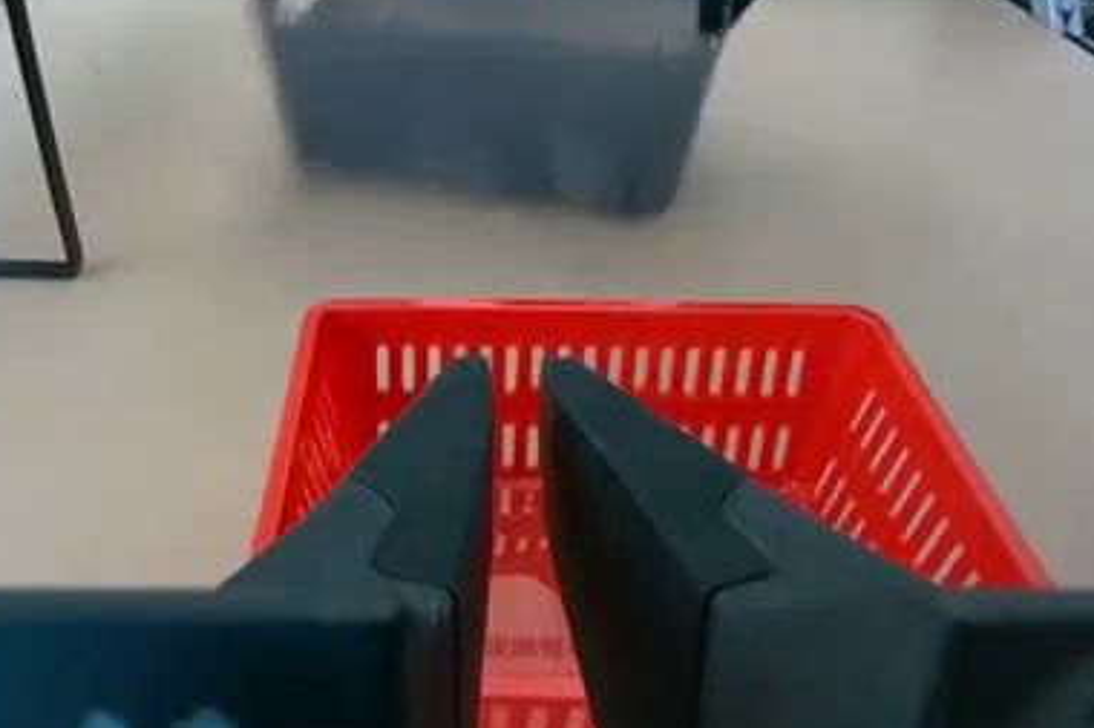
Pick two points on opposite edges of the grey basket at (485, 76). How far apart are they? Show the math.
Physical size: about 19.6 cm
Edge pixels: (262, 35), (700, 103)
Size in the image = sqrt((700 - 262)^2 + (103 - 35)^2) = 443 px
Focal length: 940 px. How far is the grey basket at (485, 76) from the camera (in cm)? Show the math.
Depth = focal length * physical size / size in the image = 940 * 19.6 / 443 = 41.6 cm
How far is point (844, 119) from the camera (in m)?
0.510
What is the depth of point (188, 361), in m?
0.336
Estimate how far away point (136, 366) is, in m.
0.333
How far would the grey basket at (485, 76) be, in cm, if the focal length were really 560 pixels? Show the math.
Depth = focal length * physical size / size in the image = 560 * 19.6 / 443 = 24.8 cm
